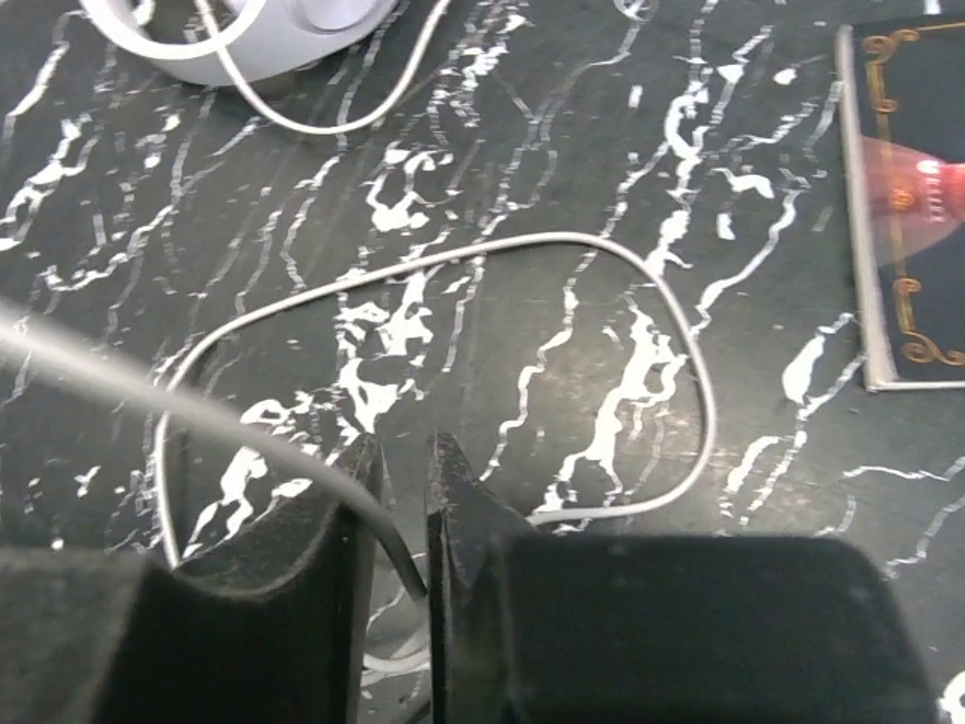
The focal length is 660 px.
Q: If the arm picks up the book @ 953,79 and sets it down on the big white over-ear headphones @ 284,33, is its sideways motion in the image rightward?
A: no
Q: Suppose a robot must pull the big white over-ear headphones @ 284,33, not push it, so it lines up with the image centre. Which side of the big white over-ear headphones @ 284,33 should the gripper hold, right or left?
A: right
